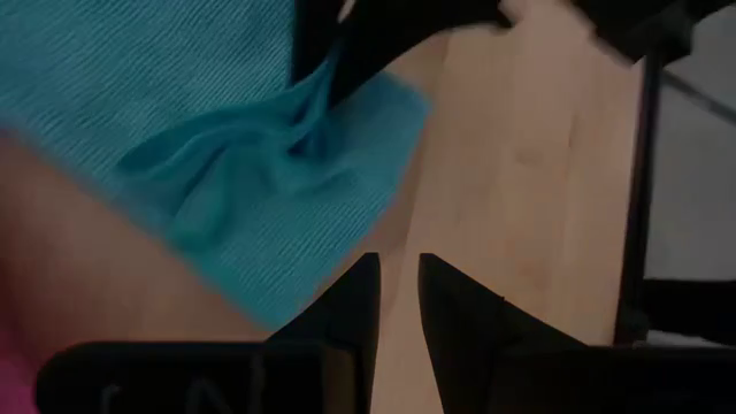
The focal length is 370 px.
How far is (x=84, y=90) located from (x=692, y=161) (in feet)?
6.265

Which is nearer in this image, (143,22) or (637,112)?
(143,22)

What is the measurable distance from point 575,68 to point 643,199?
0.322 feet

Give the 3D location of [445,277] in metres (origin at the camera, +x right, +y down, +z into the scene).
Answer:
(0.017, 0.016, 0.087)

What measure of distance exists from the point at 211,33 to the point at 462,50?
128mm

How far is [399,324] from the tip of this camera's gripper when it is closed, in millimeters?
76

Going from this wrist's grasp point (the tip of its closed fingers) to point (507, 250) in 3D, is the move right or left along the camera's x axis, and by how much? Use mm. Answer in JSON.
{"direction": "right", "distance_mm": 64}

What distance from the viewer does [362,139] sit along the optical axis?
0.535 feet

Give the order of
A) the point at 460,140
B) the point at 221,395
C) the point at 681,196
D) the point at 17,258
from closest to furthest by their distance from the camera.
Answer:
the point at 221,395 < the point at 17,258 < the point at 460,140 < the point at 681,196

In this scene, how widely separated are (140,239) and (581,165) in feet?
0.780

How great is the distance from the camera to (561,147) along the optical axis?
223 mm

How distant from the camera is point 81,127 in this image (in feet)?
0.435

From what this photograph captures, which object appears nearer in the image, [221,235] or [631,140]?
[221,235]

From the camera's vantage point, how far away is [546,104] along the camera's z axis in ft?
0.728

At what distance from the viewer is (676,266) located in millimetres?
1371

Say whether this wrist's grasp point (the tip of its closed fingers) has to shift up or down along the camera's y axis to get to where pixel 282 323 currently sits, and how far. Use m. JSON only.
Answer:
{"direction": "down", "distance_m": 0.025}

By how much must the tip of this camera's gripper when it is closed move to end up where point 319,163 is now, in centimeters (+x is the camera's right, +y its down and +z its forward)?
(-3.1, -3.8, 3.9)

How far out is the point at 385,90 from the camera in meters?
0.173

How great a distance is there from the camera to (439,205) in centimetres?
19.0

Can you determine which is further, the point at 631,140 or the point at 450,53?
the point at 631,140

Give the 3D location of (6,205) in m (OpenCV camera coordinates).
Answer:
(-0.128, -0.002, 0.129)

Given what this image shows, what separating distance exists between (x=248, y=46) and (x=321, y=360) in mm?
160

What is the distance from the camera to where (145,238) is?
0.143m

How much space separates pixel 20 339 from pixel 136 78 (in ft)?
0.333

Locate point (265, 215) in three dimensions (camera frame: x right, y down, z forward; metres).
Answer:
(-0.040, 0.002, 0.141)

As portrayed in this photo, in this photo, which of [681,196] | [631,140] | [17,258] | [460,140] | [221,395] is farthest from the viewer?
[681,196]

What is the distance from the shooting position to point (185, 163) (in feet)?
0.425
